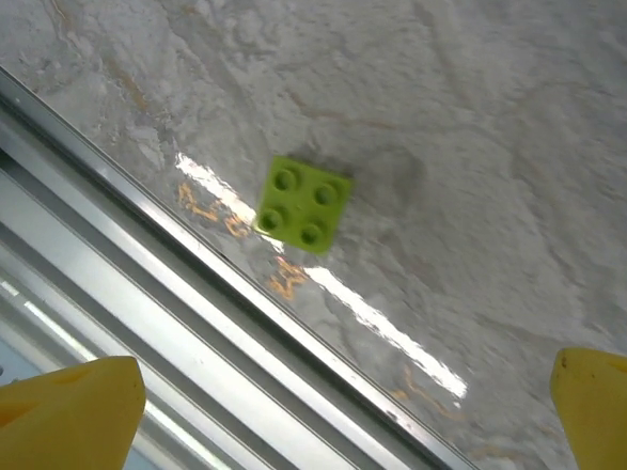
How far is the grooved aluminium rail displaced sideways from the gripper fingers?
0.113m to the left.
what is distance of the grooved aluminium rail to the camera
0.196m.
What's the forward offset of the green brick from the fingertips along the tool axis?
0.077m.
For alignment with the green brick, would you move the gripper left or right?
Left.
